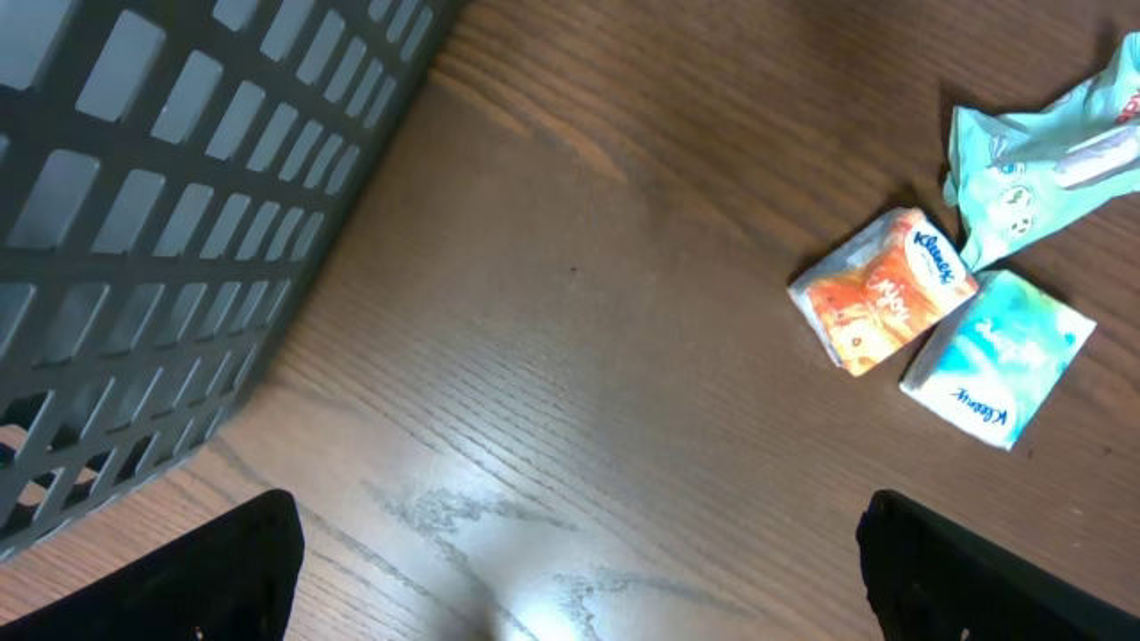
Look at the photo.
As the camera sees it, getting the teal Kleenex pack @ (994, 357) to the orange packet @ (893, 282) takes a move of 4.9 cm to the left, 3.5 cm up and 0.1 cm back.
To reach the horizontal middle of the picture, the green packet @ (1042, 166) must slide left.
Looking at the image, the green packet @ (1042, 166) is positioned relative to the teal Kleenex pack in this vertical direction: up.
